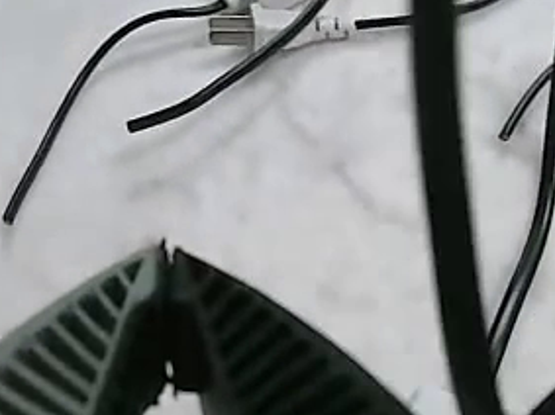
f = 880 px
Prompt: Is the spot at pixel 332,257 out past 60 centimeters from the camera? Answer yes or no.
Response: no

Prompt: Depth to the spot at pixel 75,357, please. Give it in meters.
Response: 0.102 meters

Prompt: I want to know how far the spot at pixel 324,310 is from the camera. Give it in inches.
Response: 10.4 inches

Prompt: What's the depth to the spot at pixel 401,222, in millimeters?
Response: 273 millimeters

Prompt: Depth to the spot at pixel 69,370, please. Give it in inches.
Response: 3.9 inches

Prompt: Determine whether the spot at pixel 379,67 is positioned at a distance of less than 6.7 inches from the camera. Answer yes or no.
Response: no

